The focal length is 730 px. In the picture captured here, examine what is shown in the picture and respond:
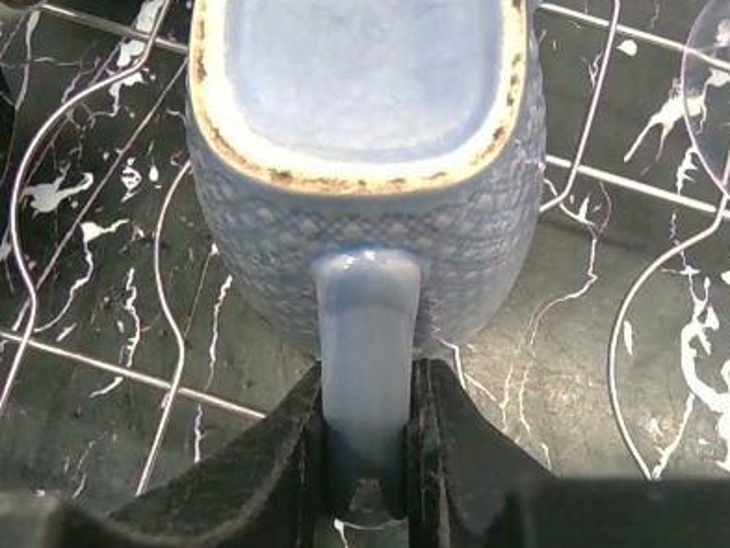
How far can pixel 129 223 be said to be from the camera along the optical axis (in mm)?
232

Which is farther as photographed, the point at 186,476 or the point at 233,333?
the point at 233,333

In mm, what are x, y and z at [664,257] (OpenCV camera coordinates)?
(93, -5, 222)

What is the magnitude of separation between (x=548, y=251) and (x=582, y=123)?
0.04 m

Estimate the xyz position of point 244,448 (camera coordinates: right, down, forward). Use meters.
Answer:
(-0.015, 0.022, 0.094)

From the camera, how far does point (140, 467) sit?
0.715ft

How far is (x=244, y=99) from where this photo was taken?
0.09 m

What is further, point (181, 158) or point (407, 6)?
point (181, 158)

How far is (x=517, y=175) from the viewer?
9.8cm

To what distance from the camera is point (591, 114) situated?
23.1cm

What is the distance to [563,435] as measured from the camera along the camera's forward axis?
0.699ft

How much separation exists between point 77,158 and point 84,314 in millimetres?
50

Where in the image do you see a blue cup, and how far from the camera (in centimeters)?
(361,80), 9.3 centimeters

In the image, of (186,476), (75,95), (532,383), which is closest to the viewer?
(186,476)

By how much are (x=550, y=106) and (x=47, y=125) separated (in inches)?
6.31

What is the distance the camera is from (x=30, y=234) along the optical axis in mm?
233

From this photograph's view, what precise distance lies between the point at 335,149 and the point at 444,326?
40 mm

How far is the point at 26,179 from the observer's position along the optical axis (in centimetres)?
23.6
